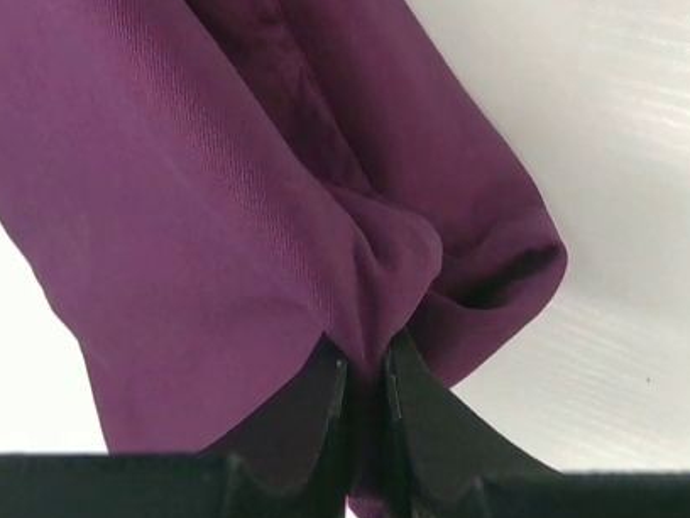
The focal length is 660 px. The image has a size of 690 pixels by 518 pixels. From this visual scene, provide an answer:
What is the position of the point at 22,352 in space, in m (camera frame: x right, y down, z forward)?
(-0.189, 0.055, 0.393)

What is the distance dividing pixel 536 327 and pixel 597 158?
0.062 meters

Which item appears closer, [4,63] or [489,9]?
[489,9]

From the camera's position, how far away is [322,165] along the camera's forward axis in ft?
0.626

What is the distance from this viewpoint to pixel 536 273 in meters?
0.192

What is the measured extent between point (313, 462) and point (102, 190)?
0.588 feet

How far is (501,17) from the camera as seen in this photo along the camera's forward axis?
20.2cm

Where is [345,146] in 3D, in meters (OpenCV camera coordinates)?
(0.000, -0.033, 0.192)

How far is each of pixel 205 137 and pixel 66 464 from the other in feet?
0.390

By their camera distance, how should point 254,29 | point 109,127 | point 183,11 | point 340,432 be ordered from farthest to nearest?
point 109,127 > point 254,29 > point 183,11 > point 340,432

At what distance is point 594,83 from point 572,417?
0.376ft

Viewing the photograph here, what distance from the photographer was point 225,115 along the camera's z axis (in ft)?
0.480

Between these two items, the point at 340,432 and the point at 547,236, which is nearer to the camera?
the point at 340,432

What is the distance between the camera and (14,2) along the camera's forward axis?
0.674 ft

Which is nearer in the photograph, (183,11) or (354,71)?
(183,11)

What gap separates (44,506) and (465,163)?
0.567ft

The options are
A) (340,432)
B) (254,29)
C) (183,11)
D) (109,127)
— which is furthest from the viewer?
(109,127)

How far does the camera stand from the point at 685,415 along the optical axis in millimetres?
211

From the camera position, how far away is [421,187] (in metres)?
0.193

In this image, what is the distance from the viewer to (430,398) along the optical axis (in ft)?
0.328

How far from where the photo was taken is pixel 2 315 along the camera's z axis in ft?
1.286

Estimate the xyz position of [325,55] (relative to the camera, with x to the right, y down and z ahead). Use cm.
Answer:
(-0.6, -5.9, 19.1)

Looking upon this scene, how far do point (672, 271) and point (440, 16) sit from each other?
0.109 metres
